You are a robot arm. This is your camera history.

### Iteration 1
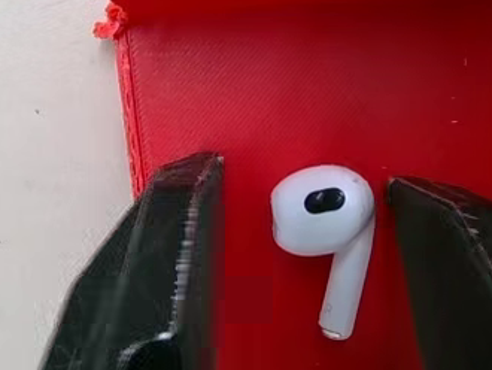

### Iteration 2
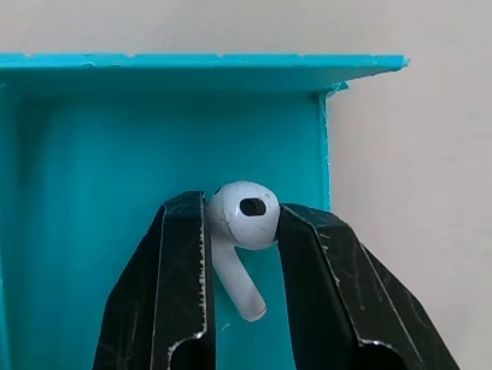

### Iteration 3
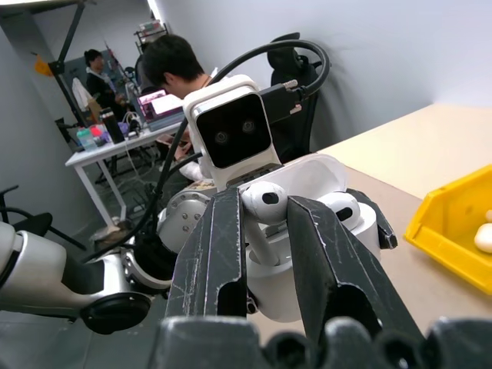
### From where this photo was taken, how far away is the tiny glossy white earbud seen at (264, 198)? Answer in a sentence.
The tiny glossy white earbud seen at (264, 198) sits 9.8cm from the camera.

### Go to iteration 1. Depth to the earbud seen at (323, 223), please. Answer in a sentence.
As far as I can tell, the earbud seen at (323, 223) is 9.3cm from the camera.

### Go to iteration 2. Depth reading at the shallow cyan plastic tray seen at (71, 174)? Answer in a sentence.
Looking through the camera, the shallow cyan plastic tray seen at (71, 174) is about 10.1cm away.

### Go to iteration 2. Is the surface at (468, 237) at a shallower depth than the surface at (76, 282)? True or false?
False.

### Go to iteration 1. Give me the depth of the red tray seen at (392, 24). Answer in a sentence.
The red tray seen at (392, 24) is at a depth of 10.2cm.

